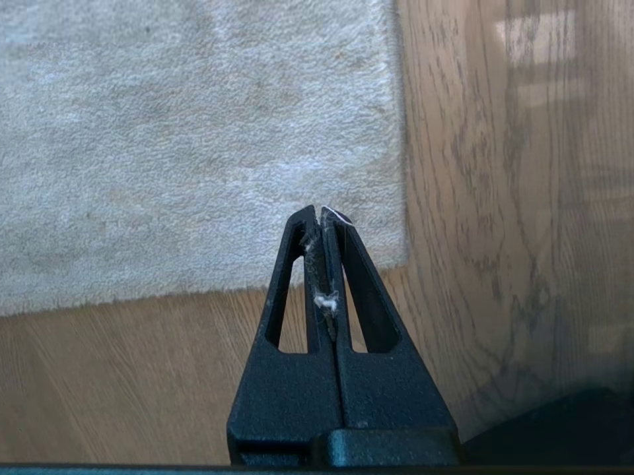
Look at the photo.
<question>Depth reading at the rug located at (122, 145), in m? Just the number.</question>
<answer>0.430</answer>
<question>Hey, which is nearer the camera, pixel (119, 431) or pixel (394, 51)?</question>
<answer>pixel (394, 51)</answer>
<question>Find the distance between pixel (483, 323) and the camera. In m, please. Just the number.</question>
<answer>0.497</answer>
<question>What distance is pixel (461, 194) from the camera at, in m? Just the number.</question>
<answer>0.446</answer>
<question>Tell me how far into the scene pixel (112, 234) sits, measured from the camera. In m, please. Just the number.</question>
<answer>0.465</answer>
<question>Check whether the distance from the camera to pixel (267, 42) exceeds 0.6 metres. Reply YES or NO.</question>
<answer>NO</answer>
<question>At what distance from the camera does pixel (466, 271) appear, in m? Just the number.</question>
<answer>0.475</answer>
